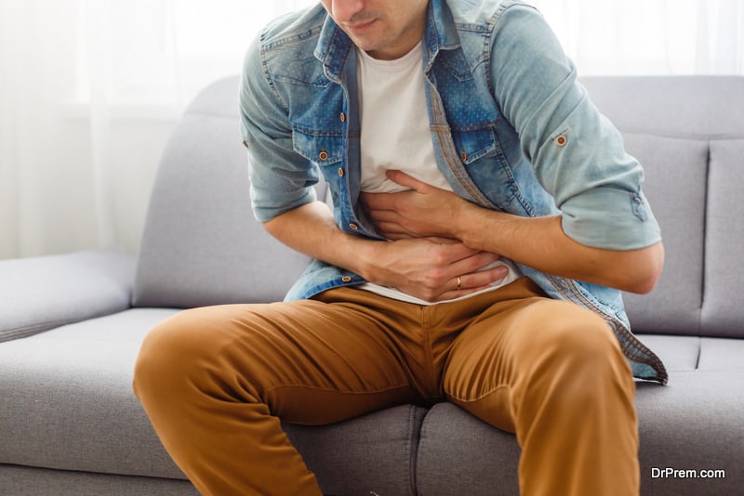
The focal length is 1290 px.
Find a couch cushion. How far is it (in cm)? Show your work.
Pixel: (208, 217)
Edges: (205, 89), (212, 303)
Apparent size = sqrt((212 - 205)**2 + (303 - 89)**2) = 214 px
Actual size ~ 48.0 cm
Depth = focal length * actual size / apparent size = 1290 * 48.0 / 214 = 289.3 cm
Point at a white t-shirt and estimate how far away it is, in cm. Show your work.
Pixel: (399, 137)
Edges: (362, 50), (431, 303)
Apparent size = sqrt((431 - 362)**2 + (303 - 50)**2) = 262 px
Actual size ~ 44.0 cm
Depth = focal length * actual size / apparent size = 1290 * 44.0 / 262 = 216.6 cm
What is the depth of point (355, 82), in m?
2.172
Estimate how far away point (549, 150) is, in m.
1.987
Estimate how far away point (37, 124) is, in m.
3.449
